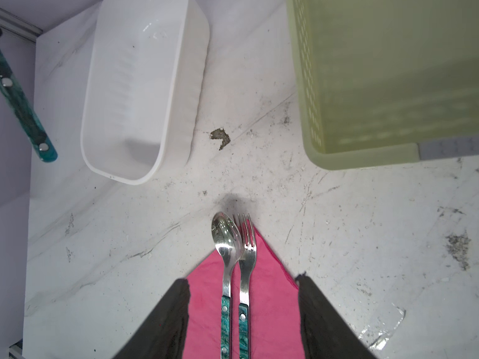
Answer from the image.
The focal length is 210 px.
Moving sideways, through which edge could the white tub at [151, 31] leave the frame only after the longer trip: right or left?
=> right
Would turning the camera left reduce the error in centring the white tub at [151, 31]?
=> yes
